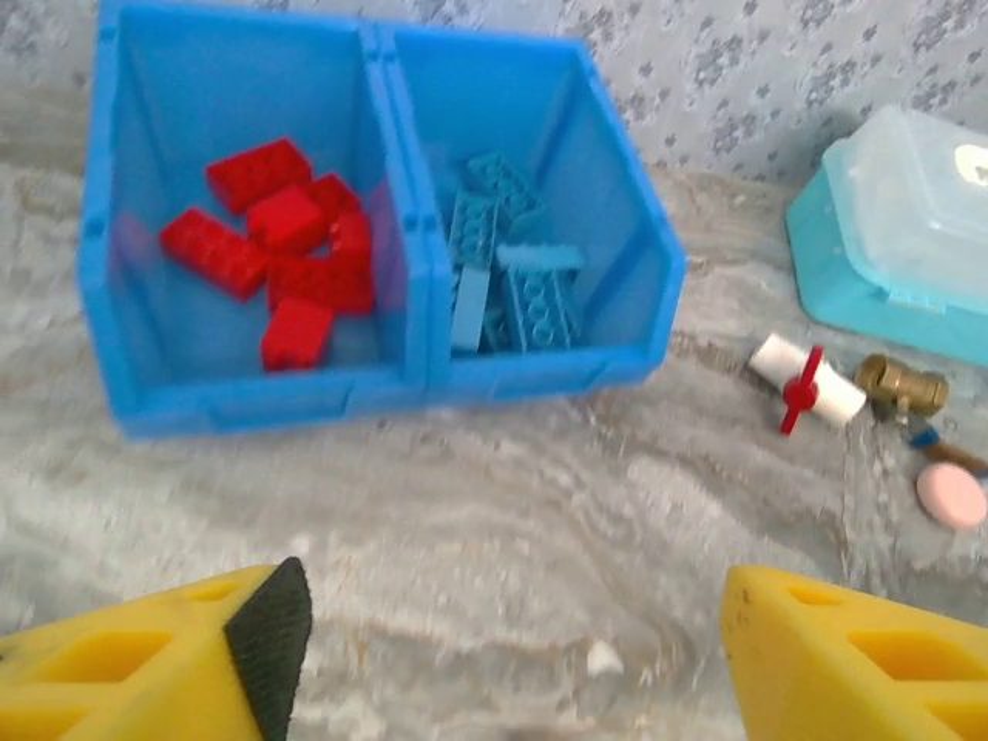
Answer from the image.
please estimate depth for the red lego at pixel (201,243)
I need it in cm.
=> ~37.8 cm.
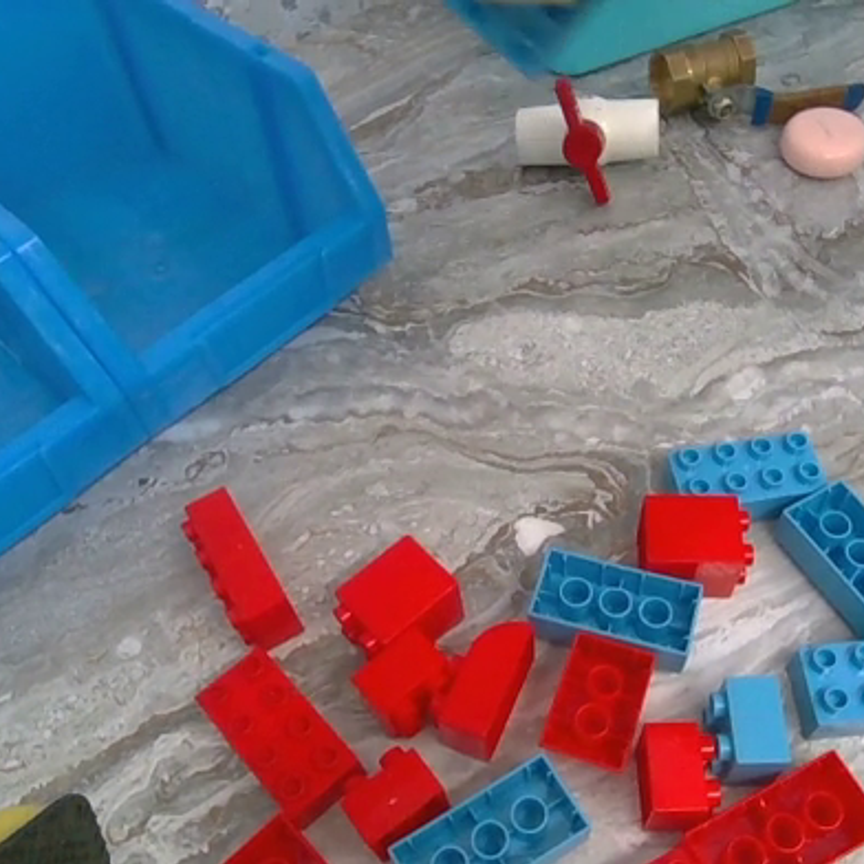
please estimate depth for the pink ball at pixel (827,142)
I need it in cm.
=> ~48.8 cm.
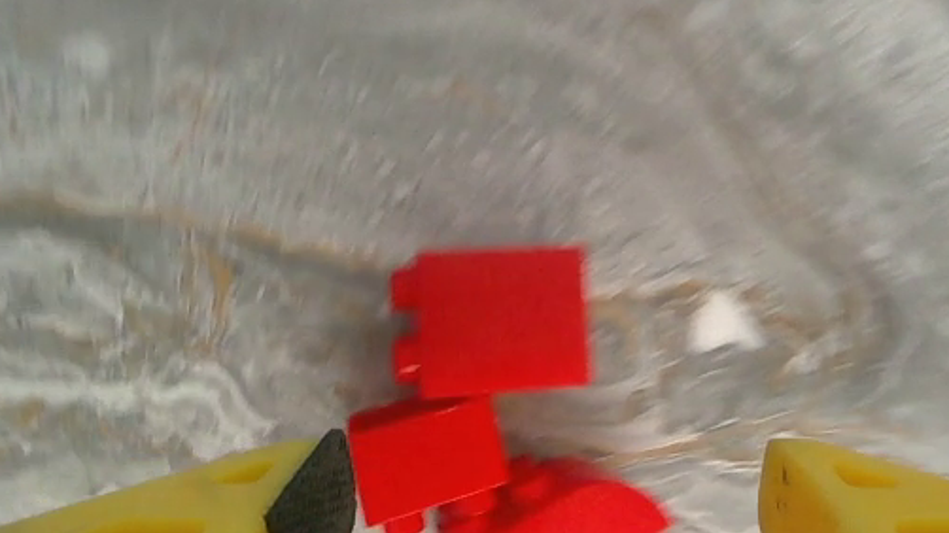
please estimate depth for the red lego at pixel (500,314)
I need it in cm.
=> ~16.3 cm.
